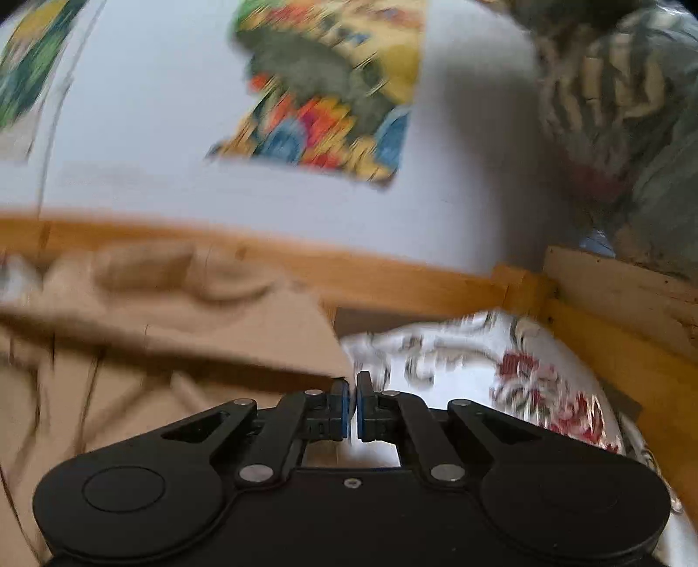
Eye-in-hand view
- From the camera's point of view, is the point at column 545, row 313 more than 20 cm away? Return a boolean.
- True
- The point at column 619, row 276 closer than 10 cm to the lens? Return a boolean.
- False
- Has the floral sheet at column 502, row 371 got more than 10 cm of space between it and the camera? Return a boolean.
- True
